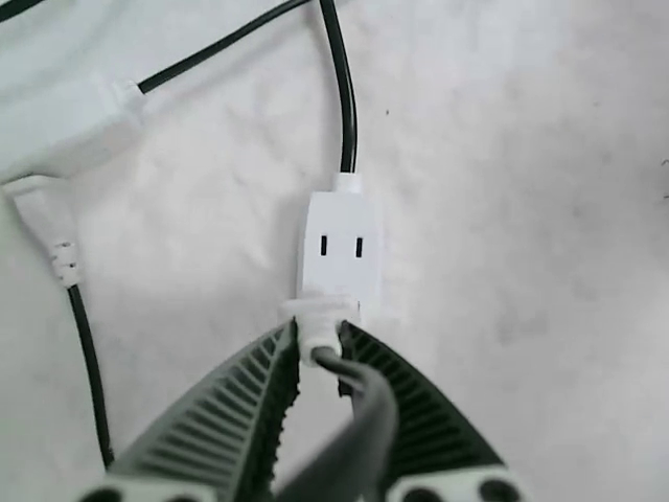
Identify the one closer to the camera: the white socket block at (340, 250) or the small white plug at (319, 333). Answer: small white plug
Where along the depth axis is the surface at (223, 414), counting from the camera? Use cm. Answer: 9.5
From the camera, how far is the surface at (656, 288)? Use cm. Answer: 17.3
